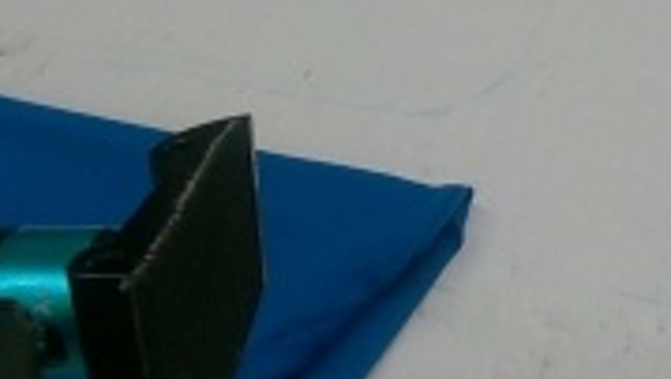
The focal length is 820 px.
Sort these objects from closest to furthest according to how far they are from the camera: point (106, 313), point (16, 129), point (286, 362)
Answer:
point (106, 313) < point (286, 362) < point (16, 129)

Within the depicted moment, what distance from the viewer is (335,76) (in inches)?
11.86

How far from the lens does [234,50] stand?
0.331 meters

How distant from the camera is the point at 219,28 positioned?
347 millimetres

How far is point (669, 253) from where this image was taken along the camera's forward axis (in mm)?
207

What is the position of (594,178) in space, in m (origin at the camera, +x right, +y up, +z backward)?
(0.076, 0.003, -0.232)

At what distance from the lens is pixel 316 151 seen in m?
0.273

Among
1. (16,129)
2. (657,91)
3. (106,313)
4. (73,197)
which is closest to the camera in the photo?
(106,313)

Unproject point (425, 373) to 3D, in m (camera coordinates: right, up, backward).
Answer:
(0.023, -0.045, -0.201)

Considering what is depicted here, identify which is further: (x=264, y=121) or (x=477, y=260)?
(x=264, y=121)

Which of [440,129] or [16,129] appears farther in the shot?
[16,129]

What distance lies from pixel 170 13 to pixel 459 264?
0.203 m

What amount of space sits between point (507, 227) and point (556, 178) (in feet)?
0.076

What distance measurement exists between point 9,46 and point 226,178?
31.8cm

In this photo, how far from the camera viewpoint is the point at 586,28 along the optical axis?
286 millimetres

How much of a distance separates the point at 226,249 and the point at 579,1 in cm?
24.1

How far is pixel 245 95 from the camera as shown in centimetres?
30.6

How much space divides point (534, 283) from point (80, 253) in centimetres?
15.3

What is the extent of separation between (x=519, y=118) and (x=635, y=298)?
80 mm

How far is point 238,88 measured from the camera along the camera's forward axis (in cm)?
31.1

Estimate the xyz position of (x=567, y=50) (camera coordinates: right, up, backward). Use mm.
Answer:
(82, 49, -279)

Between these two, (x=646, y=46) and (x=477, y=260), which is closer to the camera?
(x=477, y=260)

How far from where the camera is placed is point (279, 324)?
0.700ft
